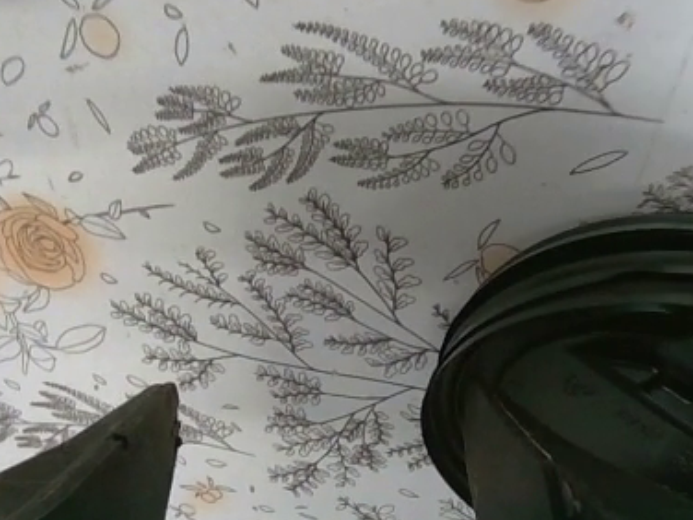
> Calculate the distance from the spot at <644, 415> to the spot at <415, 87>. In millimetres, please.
87 millimetres
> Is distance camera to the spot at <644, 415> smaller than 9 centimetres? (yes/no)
No
